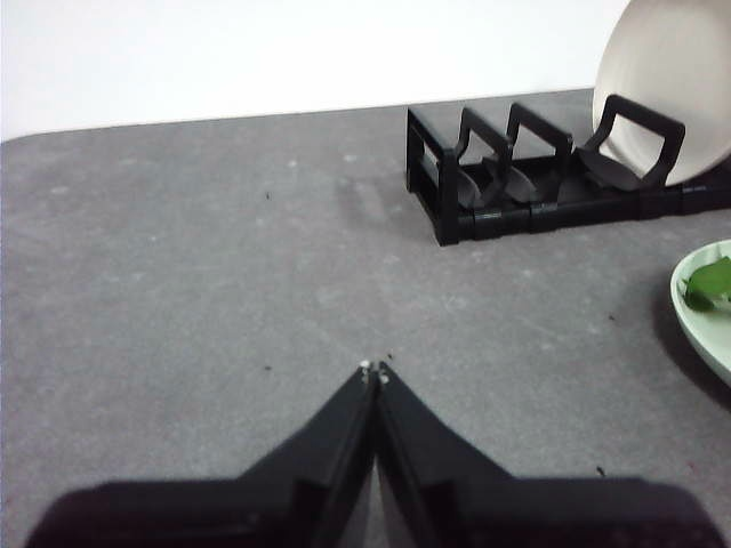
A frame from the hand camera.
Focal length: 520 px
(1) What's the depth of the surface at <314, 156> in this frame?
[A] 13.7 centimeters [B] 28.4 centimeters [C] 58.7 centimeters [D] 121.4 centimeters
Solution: [C]
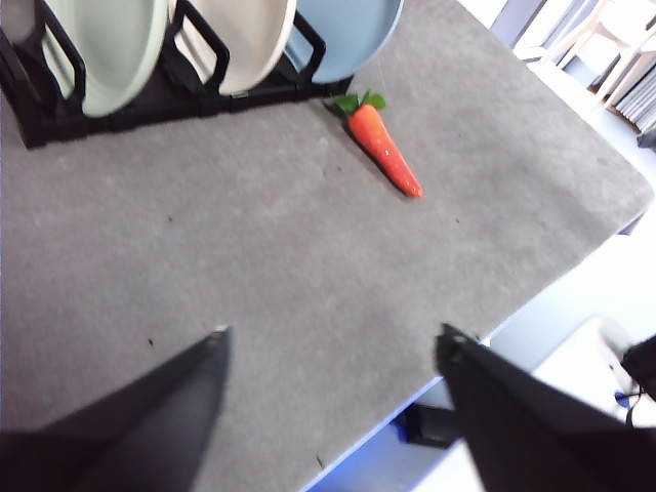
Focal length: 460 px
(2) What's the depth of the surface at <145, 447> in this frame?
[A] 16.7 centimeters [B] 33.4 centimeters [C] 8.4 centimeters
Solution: [C]
